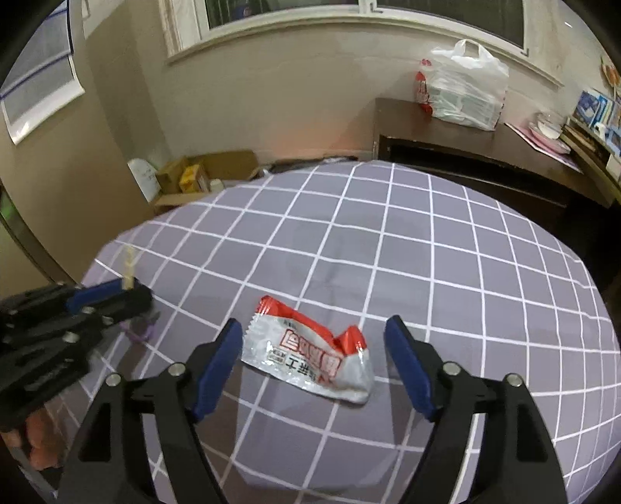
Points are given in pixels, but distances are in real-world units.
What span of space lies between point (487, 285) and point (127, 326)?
0.818ft

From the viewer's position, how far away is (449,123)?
489mm

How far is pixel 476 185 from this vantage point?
0.405m

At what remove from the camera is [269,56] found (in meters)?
0.598

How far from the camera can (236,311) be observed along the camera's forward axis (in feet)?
0.439

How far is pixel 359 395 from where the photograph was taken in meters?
0.096

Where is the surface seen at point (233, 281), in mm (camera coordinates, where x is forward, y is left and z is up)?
(148, 51, -14)

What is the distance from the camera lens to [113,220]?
0.603 m

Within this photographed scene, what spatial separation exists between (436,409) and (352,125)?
90.5 centimetres

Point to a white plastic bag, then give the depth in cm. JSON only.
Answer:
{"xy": [462, 91], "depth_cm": 41.5}

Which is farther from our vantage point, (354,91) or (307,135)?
(307,135)

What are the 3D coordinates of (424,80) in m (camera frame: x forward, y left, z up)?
(0.483, -0.316, 0.507)

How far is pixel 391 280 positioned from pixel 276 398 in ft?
0.305

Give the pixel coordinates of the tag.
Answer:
[129, 268]

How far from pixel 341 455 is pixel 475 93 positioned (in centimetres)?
74.3

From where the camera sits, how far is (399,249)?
15.4 cm

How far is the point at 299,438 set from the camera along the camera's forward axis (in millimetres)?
88

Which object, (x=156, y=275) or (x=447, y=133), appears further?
(x=447, y=133)

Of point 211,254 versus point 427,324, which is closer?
point 427,324

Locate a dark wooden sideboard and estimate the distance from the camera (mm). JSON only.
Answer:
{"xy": [485, 155], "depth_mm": 377}
